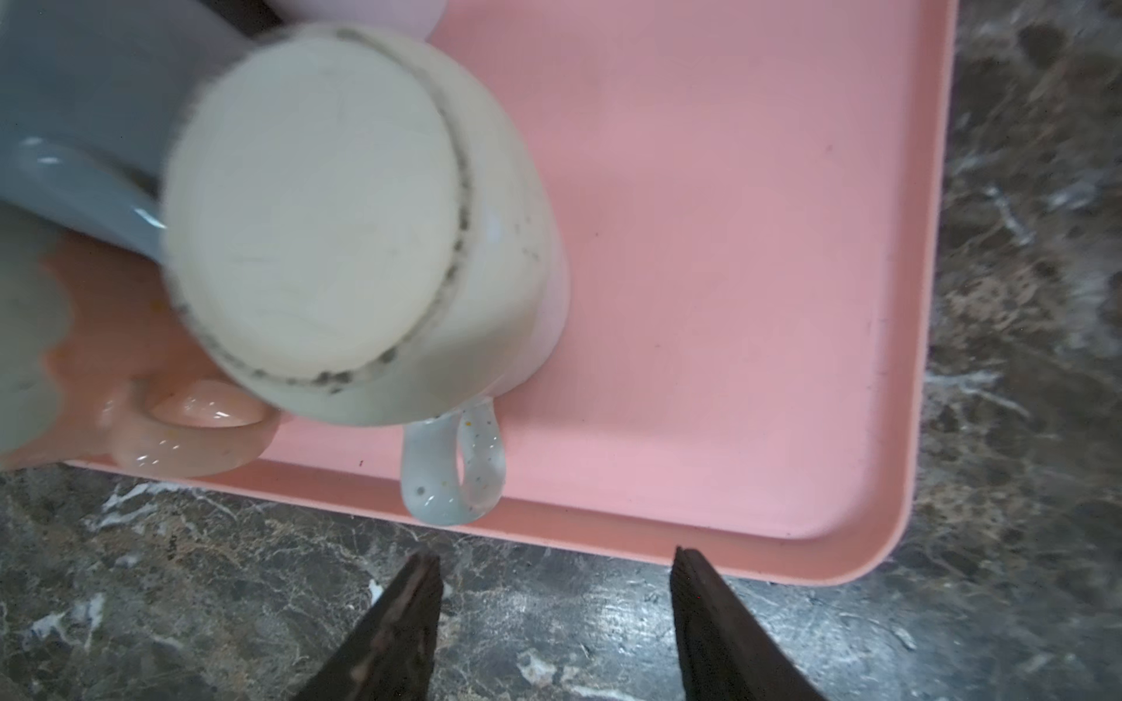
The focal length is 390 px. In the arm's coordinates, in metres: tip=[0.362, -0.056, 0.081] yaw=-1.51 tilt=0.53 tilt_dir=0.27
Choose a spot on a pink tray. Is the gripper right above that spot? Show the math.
Pink tray: at (728, 273)
Going straight down, the gripper lands at: (573, 491)
Gap right in the image ~ 0.063 m
Gap up in the image ~ 0.083 m
Image right, in the arm's axes = (cos(yaw), sin(yaw)) = (cos(-1.51), sin(-1.51)) = (0.061, -0.998)
Image up, in the arm's axes = (-sin(yaw), cos(yaw)) = (0.998, 0.061)
Move = gap right * image right + gap up * image up = 0.063 * (0.061, -0.998) + 0.083 * (0.998, 0.061) = (0.087, -0.058) m
Goal = tip + move = (0.362, -0.056) + (0.087, -0.058) = (0.449, -0.114) m
Distance to move = sqrt(0.087**2 + (-0.058)**2) = 0.105 m
Lined up (within 0.02 m)? 0.105 >= 0.02, so no
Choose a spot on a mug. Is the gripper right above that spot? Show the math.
Mug: at (339, 231)
Going straight down, the gripper lands at: (573, 491)
Gap right in the image ~ -0.032 m
Gap up in the image ~ 0.068 m
Image right, in the arm's axes = (cos(yaw), sin(yaw)) = (cos(-1.51), sin(-1.51)) = (0.061, -0.998)
Image up, in the arm's axes = (-sin(yaw), cos(yaw)) = (0.998, 0.061)
Move = gap right * image right + gap up * image up = -0.032 * (0.061, -0.998) + 0.068 * (0.998, 0.061) = (0.066, 0.036) m
Goal = tip + move = (0.362, -0.056) + (0.066, 0.036) = (0.428, -0.020) m
Distance to move = sqrt(0.066**2 + 0.036**2) = 0.075 m
Lined up (within 0.02 m)? 0.075 >= 0.02, so no
